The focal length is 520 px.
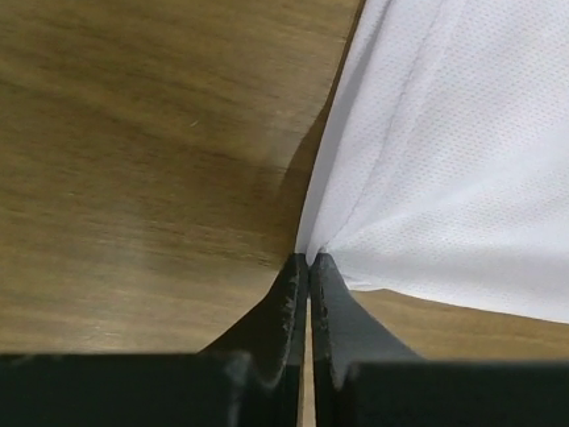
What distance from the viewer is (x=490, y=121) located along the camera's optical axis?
5.50 inches

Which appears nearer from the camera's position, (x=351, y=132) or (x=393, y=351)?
(x=393, y=351)

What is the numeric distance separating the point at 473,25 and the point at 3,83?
115mm

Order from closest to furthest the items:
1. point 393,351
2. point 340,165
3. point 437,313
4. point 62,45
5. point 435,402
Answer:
point 435,402
point 393,351
point 62,45
point 340,165
point 437,313

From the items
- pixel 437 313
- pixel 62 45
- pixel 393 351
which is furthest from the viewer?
pixel 437 313

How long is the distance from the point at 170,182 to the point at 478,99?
0.281ft

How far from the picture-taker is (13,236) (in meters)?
0.135

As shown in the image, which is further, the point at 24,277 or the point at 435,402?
the point at 24,277

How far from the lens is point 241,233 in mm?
147

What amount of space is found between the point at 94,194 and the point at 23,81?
1.23 inches

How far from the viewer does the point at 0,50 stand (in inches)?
4.56

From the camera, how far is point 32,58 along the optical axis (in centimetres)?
11.8

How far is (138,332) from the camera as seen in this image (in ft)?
0.511

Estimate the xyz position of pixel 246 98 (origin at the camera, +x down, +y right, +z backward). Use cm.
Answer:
(-2.9, -1.0, -13.0)

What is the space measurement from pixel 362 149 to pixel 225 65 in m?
0.042

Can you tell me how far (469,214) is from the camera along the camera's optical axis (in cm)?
15.1

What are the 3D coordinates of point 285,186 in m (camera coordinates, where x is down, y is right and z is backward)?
(-0.008, 0.000, -0.143)

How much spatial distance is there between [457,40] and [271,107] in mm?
51

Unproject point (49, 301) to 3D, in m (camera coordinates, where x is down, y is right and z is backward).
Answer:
(0.024, -0.065, -0.146)

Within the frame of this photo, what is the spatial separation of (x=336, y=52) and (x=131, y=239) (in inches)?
2.90

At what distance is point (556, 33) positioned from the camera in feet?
0.442

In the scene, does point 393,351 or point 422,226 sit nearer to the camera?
point 393,351

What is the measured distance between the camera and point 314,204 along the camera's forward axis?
144 mm
